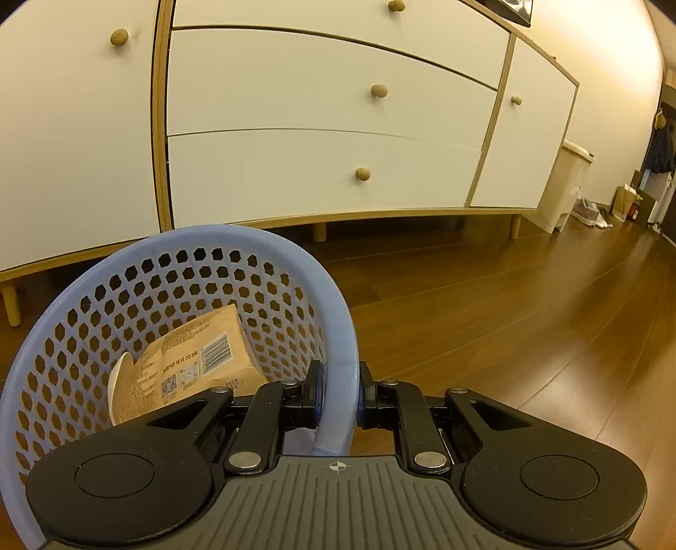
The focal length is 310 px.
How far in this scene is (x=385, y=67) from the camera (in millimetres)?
378

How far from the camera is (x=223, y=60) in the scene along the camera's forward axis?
0.288 m

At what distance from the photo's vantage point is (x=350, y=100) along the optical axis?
0.396m

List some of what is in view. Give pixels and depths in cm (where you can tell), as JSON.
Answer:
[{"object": "tan cardboard package", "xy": [190, 363]}, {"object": "white bin", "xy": [568, 186], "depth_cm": 92.4}, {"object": "white dresser", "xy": [317, 105], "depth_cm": 38.4}, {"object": "light blue perforated basket", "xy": [211, 236]}]

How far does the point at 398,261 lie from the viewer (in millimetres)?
669

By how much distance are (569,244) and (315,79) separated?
1.169 metres

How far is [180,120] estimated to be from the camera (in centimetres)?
31.6

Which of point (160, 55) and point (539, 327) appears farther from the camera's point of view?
point (539, 327)

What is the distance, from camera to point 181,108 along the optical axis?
0.307 meters

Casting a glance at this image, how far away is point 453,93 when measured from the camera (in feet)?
1.474

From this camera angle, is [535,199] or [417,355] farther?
[535,199]

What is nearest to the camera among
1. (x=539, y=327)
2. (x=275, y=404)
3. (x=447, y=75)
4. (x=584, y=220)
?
(x=275, y=404)

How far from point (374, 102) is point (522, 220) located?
0.969 metres

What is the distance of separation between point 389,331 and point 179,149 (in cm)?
41.0

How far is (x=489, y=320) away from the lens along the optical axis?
0.553 m

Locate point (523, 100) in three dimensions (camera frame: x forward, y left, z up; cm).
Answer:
(51.6, -42.6, 43.8)

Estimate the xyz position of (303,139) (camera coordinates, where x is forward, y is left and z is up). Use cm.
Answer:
(40.8, 4.5, 22.1)

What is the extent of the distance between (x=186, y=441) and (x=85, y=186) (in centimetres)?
41.6
